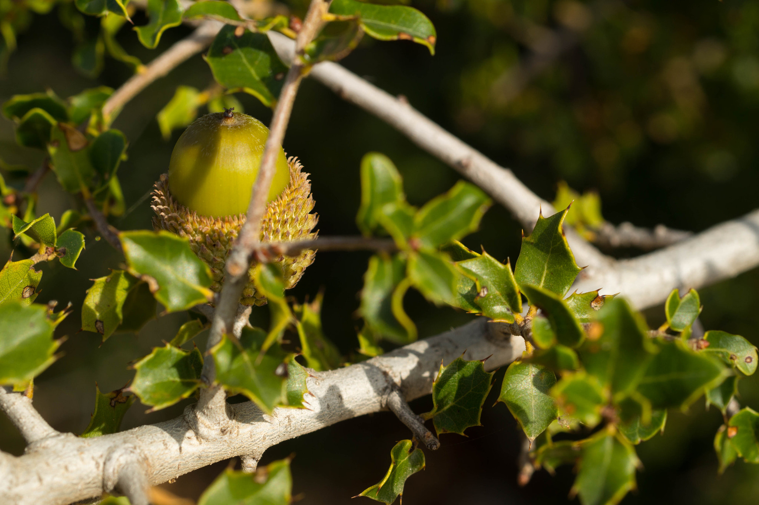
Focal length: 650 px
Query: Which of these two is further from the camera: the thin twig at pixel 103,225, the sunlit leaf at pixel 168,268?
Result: the thin twig
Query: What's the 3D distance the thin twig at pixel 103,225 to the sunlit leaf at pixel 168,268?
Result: approx. 4.2cm
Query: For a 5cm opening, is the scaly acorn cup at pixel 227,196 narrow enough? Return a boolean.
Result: true
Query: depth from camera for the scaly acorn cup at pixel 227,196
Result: approx. 10.2cm
